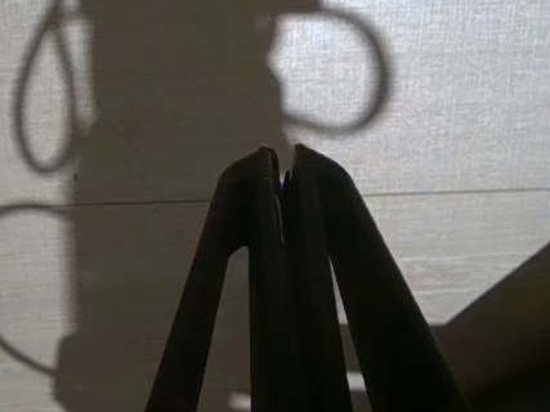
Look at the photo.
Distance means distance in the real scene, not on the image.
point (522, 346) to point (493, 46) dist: 19 cm
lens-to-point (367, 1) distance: 45 cm
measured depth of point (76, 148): 48 cm
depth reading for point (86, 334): 53 cm
